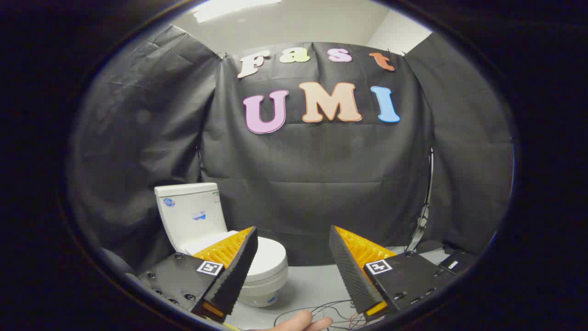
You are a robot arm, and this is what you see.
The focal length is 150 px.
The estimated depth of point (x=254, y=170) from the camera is 85 centimetres.
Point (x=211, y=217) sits 64 centimetres from the camera.
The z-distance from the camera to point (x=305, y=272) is 73 centimetres.
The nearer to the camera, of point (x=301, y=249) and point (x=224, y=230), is point (x=224, y=230).
